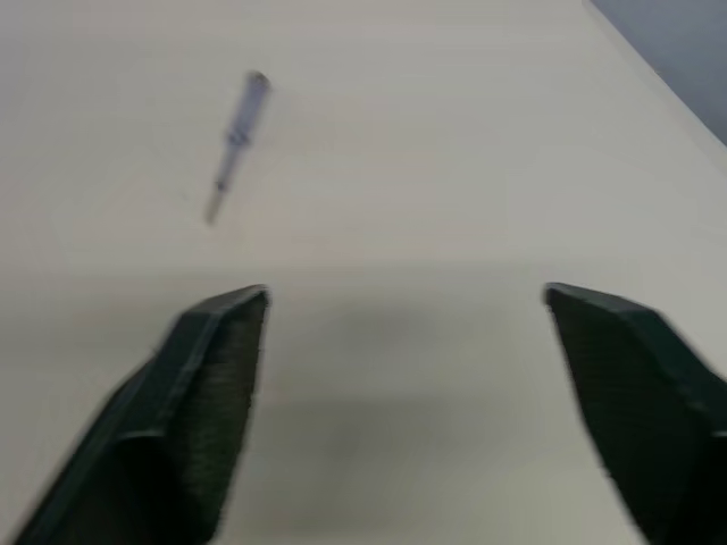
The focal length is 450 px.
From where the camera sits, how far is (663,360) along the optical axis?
6.4 cm

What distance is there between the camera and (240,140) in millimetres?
235

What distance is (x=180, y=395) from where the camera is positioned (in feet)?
0.194

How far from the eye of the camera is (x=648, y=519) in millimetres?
67

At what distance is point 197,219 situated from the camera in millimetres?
198

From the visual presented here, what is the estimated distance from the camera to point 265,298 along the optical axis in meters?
0.098

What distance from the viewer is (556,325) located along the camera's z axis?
0.097m
